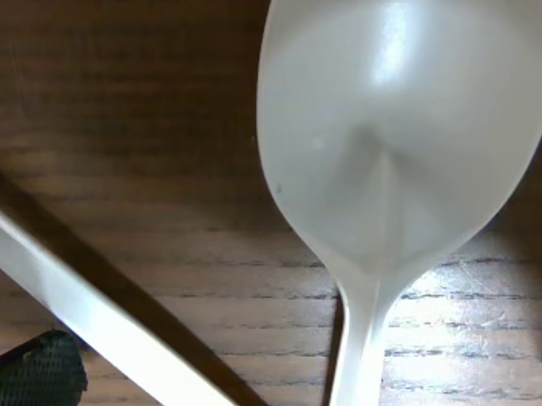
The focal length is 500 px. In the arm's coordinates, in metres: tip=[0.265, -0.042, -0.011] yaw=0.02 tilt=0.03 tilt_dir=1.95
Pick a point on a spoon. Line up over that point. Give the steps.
Spoon: pixel (411, 56)
Spot straight below the gripper: (306, 350)
Offset right in the picture ≈ 0.014 m
Offset up in the picture ≈ 0.058 m
Picture right, in the arm's axes = (cos(yaw), sin(yaw)) = (cos(0.02), sin(0.02)) = (1.000, 0.020)
Picture up, in the arm's axes = (-sin(yaw), cos(yaw)) = (-0.020, 1.000)
Move = offset right · picture right + offset up · picture up = 0.014 · (1.000, 0.020) + 0.058 · (-0.020, 1.000) = (0.013, 0.058) m
Goal = tip + move = (0.265, -0.042) + (0.013, 0.058) = (0.278, 0.016) m
Length of the move = √(0.013² + 0.058²) = 0.059 m
Lined up already (within 0.02 m)? 0.059 ≥ 0.02, so no
